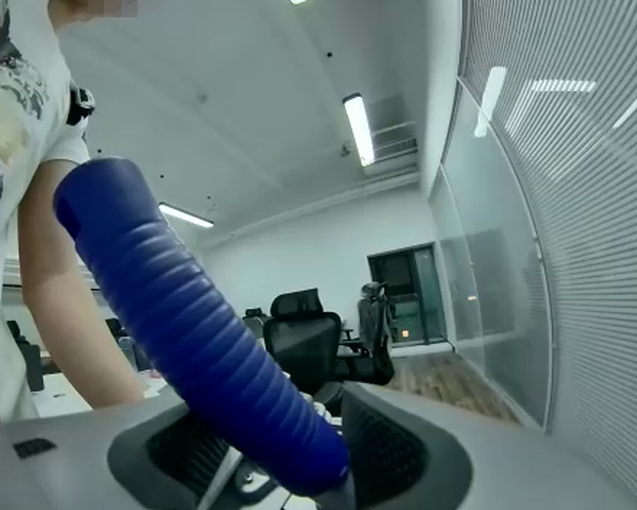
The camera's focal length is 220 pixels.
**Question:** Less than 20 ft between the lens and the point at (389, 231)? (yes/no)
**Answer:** Yes.

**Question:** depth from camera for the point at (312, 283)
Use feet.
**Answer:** 13.8 ft.

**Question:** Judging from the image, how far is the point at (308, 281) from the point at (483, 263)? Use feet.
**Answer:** 9.8 ft.

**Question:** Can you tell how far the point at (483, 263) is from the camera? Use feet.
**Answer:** 6.2 ft.

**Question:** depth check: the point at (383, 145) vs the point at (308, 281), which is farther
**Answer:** The point at (308, 281).

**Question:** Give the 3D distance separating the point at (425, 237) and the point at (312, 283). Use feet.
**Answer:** 7.3 ft.

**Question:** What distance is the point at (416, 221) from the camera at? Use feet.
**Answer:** 12.5 ft.

